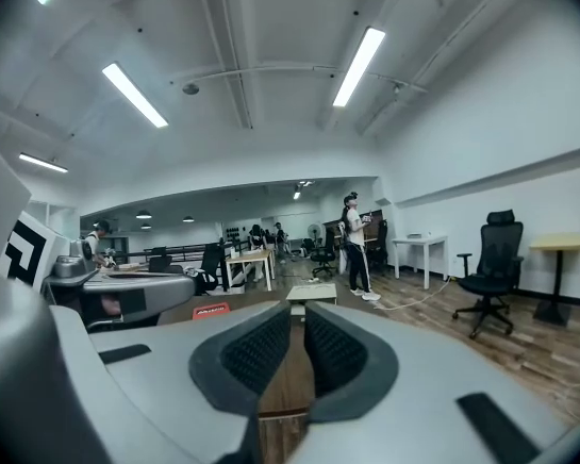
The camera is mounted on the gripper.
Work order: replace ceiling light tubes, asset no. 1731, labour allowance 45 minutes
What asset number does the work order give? Asset no. 1731
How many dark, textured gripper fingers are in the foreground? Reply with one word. Two
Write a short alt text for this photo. A wide-angle view past a gripper's two dark textured fingers shows a person in a white top standing in a bright workspace with desks and office chairs.
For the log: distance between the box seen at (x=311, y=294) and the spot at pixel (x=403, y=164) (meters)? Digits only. 3.10
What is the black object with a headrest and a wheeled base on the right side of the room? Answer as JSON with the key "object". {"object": "office chair"}
